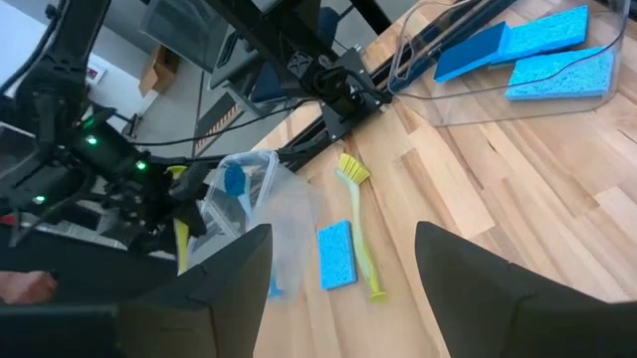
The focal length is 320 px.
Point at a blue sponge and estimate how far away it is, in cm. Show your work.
Location: (334, 235)
Opposite edges: (333, 224), (339, 286)
Size in the image = √((339 - 333)² + (286 - 224)²) = 62 px
Physical size ≈ 10.4 cm
Distance = focal length × physical size / size in the image = 320 × 10.4 / 62 = 53.7 cm
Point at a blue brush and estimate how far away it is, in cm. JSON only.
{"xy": [235, 178], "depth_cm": 62.3}
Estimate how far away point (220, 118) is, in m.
3.29
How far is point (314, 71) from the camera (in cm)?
54.8
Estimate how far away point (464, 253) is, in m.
0.08
